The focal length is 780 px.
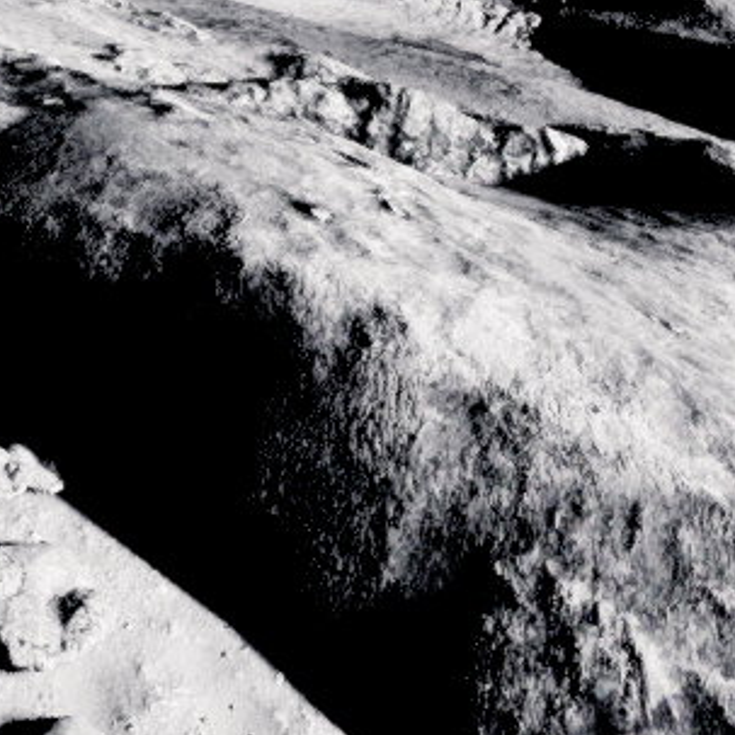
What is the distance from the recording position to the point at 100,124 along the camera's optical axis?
8.07 m

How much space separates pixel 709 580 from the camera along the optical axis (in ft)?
22.1

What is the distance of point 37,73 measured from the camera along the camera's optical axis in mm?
9454

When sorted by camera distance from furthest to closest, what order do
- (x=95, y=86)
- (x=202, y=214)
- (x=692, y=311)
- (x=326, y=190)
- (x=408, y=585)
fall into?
(x=692, y=311) > (x=95, y=86) > (x=326, y=190) > (x=202, y=214) > (x=408, y=585)

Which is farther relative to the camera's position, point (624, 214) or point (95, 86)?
point (624, 214)

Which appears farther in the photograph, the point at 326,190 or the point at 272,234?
the point at 326,190

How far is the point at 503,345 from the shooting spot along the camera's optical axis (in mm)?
7122

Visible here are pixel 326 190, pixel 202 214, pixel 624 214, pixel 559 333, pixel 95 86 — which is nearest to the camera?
pixel 202 214

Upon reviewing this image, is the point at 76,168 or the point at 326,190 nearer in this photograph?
the point at 76,168

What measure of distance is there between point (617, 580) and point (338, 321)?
10.1 ft

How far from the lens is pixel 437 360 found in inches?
263

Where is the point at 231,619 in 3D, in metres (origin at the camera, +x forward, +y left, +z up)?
(5.96, 1.08, -1.97)

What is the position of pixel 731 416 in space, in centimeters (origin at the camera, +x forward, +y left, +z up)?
(810, -350, -48)

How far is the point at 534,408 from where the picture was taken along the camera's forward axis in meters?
6.82

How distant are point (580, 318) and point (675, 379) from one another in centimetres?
109

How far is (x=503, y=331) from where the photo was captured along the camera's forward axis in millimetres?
7313

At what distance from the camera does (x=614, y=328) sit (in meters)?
8.77

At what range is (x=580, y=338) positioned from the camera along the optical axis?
26.4ft

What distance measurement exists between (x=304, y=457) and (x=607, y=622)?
270cm

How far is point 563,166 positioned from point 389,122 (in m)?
5.61

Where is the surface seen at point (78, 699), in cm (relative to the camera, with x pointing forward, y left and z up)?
(461, 181, -207)

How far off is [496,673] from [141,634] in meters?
2.66

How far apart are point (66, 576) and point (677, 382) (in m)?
6.14
